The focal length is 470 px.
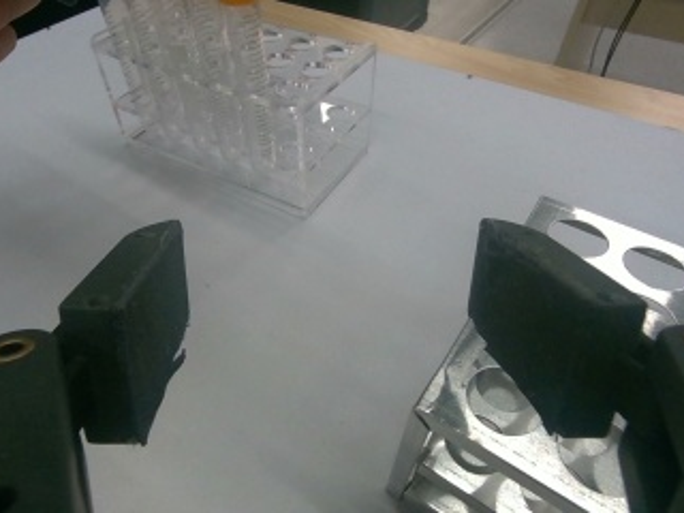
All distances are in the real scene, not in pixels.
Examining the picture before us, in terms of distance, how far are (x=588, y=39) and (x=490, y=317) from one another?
1.570m

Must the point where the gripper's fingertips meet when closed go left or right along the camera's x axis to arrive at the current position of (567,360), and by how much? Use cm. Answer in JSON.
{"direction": "right", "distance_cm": 3.9}

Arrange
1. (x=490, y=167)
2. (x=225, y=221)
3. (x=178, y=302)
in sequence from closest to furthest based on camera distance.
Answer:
1. (x=178, y=302)
2. (x=225, y=221)
3. (x=490, y=167)

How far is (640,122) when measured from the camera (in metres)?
0.352

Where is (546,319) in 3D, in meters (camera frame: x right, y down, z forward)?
(0.035, 0.011, 0.084)

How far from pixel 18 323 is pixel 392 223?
205 mm

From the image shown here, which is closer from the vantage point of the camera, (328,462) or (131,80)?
(328,462)

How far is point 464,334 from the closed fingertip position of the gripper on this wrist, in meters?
0.047

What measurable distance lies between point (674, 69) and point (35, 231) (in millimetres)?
2354

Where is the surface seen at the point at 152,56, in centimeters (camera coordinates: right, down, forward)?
(-10.9, -11.5, 25.7)

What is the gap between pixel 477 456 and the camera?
0.389 feet

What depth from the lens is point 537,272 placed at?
8.6 centimetres

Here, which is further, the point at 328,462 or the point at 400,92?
the point at 400,92

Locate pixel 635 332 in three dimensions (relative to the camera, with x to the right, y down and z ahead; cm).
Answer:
(4.4, 1.2, 7.5)

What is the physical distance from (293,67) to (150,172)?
121 millimetres

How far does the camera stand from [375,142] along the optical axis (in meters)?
0.329

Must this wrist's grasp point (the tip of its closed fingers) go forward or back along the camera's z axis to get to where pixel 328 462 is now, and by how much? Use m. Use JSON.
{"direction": "forward", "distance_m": 0.068}

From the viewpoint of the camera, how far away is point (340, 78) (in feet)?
0.798

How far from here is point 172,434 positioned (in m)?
0.184

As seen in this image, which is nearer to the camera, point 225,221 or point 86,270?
point 86,270

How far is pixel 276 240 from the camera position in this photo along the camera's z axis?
0.260m

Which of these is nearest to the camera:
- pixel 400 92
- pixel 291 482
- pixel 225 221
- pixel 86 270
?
pixel 291 482

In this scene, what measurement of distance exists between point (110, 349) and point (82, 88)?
0.386 metres

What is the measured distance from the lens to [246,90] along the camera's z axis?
237 millimetres

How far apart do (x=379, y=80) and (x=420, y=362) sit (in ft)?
0.854

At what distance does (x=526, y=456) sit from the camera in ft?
0.376

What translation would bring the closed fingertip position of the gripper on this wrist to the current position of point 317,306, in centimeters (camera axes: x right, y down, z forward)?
(-1.0, 1.8, 11.8)
